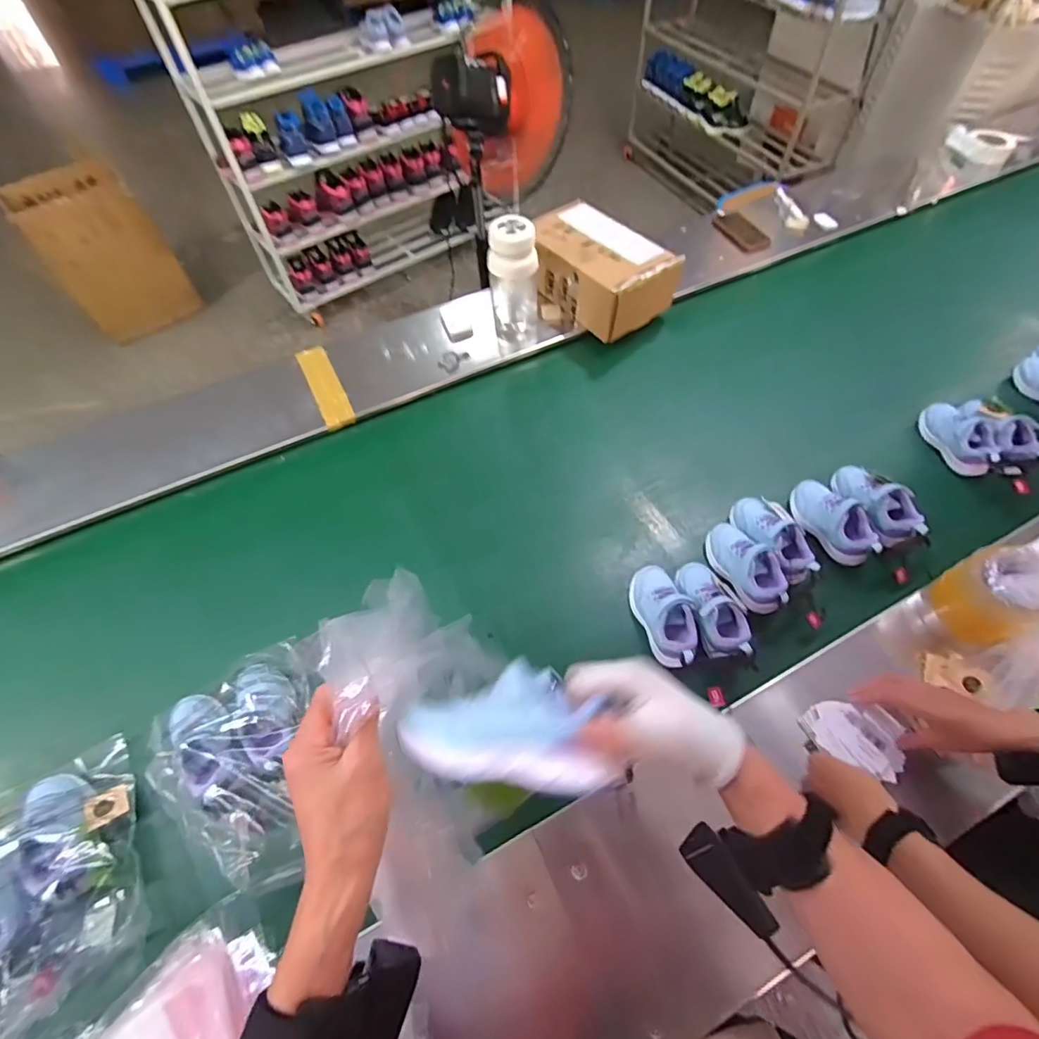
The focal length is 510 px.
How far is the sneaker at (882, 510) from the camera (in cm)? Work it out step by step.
Opposite edges: (850, 465), (916, 539)
Real size across the view ≈ 16.9 cm
Size in the image = √((916 - 850)² + (539 - 465)²) = 99 px
Distance from the camera = focal length · real size / size in the image = 510 · 16.9 / 99 = 87.1 cm
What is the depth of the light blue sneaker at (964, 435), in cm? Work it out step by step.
Opposite edges: (931, 404), (992, 471)
Real size across the view ≈ 17.3 cm
Size in the image = √((992 - 931)² + (471 - 404)²) = 91 px
Distance from the camera = focal length · real size / size in the image = 510 · 17.3 / 91 = 97.0 cm
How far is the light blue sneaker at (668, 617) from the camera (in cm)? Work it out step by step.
Opposite edges: (641, 568), (690, 664)
Real size across the view ≈ 16.4 cm
Size in the image = √((690 - 641)² + (664 - 568)²) = 108 px
Distance from the camera = focal length · real size / size in the image = 510 · 16.4 / 108 = 77.4 cm
